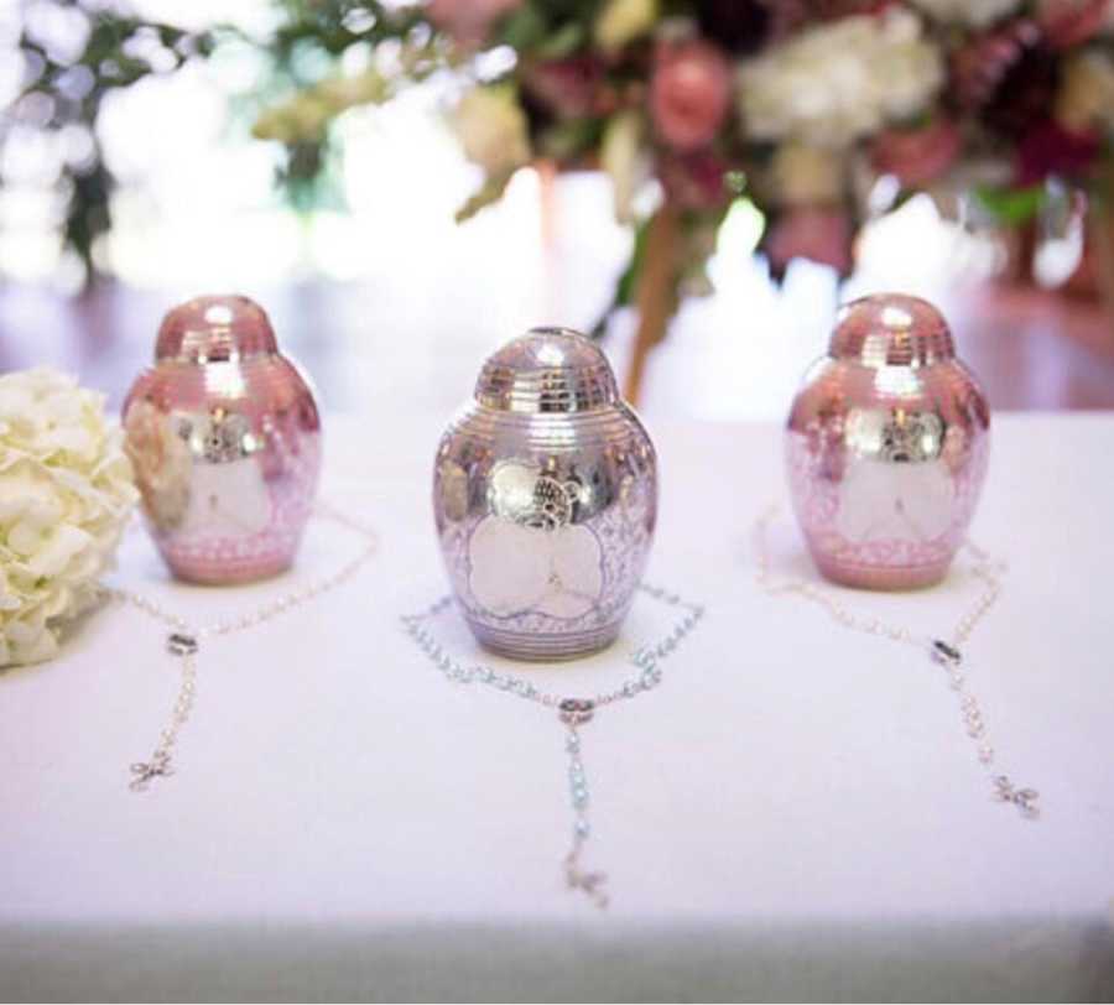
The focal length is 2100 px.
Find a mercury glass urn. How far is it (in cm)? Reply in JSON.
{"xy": [545, 499], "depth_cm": 91.9}
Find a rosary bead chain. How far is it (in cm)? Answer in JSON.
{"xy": [567, 712], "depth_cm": 90.6}
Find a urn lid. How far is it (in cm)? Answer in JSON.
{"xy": [547, 374], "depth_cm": 92.6}
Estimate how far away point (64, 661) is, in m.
0.97
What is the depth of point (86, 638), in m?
1.00
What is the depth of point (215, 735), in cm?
89.4
